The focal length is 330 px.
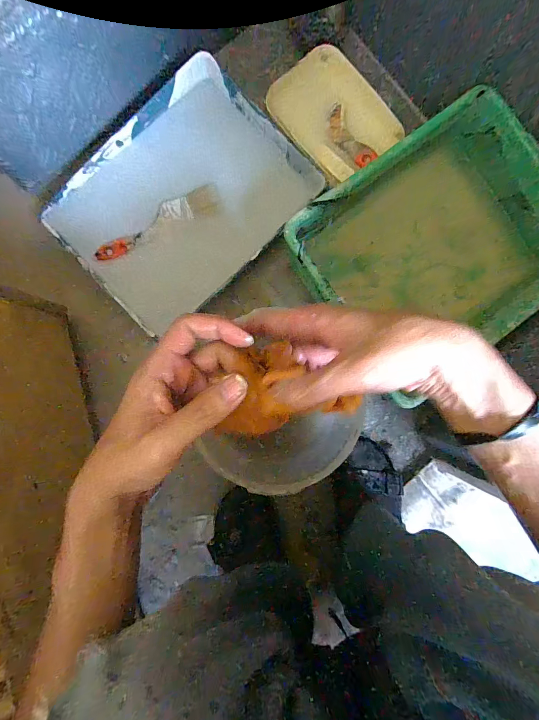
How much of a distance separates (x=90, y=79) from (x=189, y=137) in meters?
0.15

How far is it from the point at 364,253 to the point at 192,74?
1.262ft

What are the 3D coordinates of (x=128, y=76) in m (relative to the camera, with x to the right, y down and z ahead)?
(-0.219, -0.439, 0.516)

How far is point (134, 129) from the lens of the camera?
0.52 meters

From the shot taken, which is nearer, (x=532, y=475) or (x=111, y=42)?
(x=532, y=475)

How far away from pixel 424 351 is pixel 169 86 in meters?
0.58

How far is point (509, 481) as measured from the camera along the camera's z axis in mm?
236

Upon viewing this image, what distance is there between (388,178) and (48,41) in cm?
49.2

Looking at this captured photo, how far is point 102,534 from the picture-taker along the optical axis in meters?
0.23

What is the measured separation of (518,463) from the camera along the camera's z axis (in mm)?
225

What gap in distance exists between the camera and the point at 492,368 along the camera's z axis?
21.6 centimetres

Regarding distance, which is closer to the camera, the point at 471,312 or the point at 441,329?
the point at 441,329

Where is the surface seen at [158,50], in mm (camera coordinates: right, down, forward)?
(-175, -487, 524)

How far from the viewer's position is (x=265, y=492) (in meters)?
0.39

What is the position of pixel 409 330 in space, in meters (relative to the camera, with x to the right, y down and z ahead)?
(0.091, -0.019, 0.215)

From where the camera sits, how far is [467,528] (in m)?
0.54

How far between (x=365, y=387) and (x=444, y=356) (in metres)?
0.06

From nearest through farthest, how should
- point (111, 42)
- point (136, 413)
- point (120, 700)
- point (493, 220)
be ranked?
1. point (120, 700)
2. point (136, 413)
3. point (111, 42)
4. point (493, 220)

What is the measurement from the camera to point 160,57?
53.2cm

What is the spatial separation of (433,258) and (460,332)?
0.43 metres

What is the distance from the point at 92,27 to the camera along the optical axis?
426 mm

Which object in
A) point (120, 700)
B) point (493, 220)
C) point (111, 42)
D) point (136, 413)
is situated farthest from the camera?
point (493, 220)

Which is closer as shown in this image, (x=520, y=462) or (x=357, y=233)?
(x=520, y=462)
